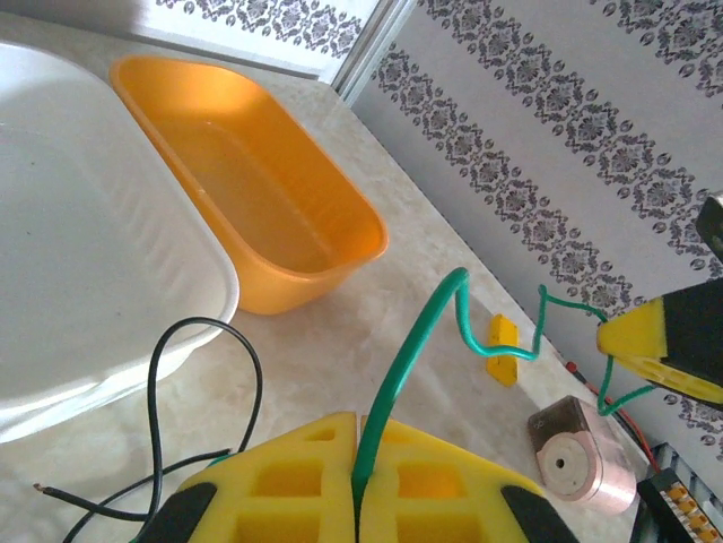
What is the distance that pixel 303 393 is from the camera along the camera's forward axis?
318 millimetres

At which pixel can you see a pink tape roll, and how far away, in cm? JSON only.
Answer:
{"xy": [576, 453], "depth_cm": 37.6}

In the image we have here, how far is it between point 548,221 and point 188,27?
53.9 cm

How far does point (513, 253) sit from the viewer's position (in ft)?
2.18

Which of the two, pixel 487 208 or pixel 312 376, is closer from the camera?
pixel 312 376

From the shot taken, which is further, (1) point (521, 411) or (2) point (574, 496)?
(1) point (521, 411)

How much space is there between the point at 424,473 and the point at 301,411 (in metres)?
0.25

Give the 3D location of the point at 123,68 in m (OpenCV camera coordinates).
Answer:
(-0.176, -0.158, 0.337)

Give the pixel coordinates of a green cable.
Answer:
[418, 339]

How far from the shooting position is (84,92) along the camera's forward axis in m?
0.31

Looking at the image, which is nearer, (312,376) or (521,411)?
(312,376)

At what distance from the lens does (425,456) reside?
73 mm

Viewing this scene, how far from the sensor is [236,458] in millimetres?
72

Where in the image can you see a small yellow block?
(501, 336)

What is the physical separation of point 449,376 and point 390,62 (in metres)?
0.55

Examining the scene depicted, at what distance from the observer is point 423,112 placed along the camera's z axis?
2.357 ft

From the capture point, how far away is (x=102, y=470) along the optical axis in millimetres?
221

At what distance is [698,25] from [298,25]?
49.6 centimetres

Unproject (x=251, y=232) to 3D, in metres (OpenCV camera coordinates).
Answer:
(-0.091, -0.038, 0.393)

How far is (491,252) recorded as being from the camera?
0.69m
